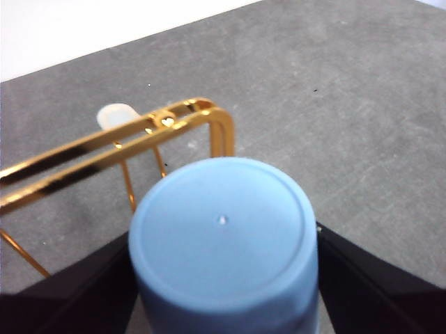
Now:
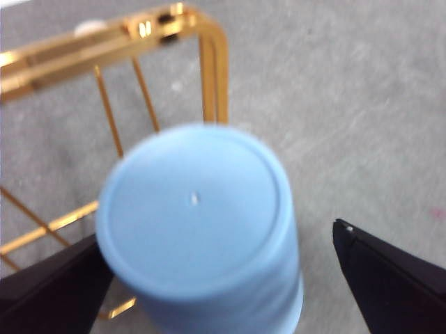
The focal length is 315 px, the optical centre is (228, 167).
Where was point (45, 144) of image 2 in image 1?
[69, 203]
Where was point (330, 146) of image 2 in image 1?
[342, 202]
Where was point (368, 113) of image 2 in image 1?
[377, 167]
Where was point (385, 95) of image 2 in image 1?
[392, 150]
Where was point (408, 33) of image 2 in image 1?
[410, 89]
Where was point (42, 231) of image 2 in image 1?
hidden
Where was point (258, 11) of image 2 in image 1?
[266, 71]
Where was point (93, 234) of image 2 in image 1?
on the gripper
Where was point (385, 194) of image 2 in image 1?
[400, 251]
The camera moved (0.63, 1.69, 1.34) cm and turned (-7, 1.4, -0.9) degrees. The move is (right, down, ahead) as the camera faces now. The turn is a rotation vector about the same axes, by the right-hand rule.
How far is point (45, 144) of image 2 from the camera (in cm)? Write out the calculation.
Match in image 1: (69, 203)
Lens distortion: small
Corrected for the turn = (69, 203) rotated by (7, -1.4, 0.9) degrees = (60, 162)
Disparity in y = 162 − 144 = 18 px
Pixels from centre = 162 − 167 = -5 px
Depth = (focal length × move down − pixels from centre × move ahead) ÷ disparity = (315 × 1.69 − (-5) × 1.34) ÷ 18 = (532.35 − (-6.7)) ÷ 18 = 539.05 ÷ 18 = 29.9 cm
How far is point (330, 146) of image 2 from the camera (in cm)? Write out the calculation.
Match in image 1: (342, 202)
Lens distortion: small
Corrected for the turn = (342, 202) rotated by (7, -1.4, 0.9) degrees = (332, 165)
Disparity in y = 165 − 146 = 19 px
Pixels from centre = 165 − 167 = -2 px
Depth = (focal length × move down − pixels from centre × move ahead) ÷ disparity = (315 × 1.69 − (-2) × 1.34) ÷ 19 = (532.35 − (-2.68)) ÷ 19 = 535.03 ÷ 19 = 28.2 cm
